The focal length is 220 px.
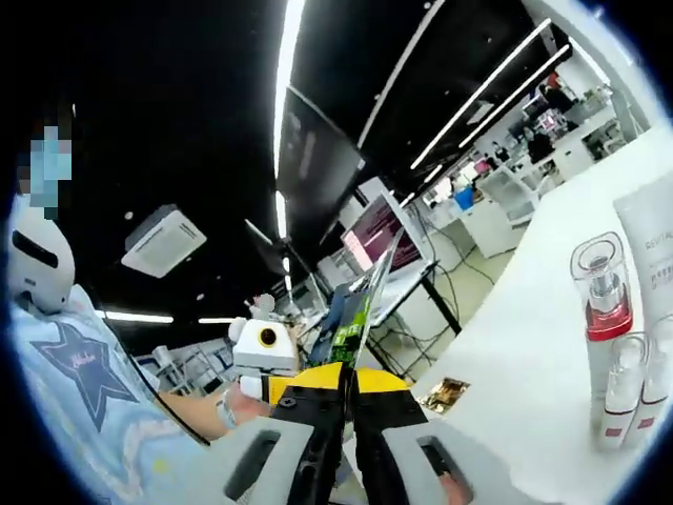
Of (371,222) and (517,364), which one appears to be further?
(371,222)

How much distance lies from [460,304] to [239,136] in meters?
2.915

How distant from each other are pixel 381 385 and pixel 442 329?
2072 mm

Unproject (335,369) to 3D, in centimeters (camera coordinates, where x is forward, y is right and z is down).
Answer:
(9.7, -0.7, 5.1)

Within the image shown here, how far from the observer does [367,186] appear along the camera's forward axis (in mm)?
4550

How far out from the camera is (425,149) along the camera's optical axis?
14.297ft

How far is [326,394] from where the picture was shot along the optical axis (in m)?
0.076

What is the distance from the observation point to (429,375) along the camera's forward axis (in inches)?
14.03

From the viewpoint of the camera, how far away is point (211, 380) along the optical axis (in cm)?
320.5

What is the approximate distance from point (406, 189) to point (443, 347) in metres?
4.034

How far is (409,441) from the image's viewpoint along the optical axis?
0.047m

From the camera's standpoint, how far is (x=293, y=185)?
0.863 metres

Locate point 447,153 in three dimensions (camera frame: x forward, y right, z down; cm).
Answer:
(442.8, 227.5, -258.7)

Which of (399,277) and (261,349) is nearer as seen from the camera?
(261,349)

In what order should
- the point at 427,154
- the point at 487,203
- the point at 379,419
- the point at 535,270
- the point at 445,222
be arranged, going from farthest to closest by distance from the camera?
the point at 427,154, the point at 445,222, the point at 487,203, the point at 535,270, the point at 379,419

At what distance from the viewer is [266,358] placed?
0.236 m

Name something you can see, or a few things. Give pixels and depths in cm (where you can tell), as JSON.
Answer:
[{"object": "gold packet", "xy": [447, 395], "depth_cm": 27.2}, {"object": "white tube", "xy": [654, 247]}, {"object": "sachet", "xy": [352, 326]}, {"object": "white table", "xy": [526, 347], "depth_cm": 22.6}]

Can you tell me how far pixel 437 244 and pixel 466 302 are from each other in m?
1.244
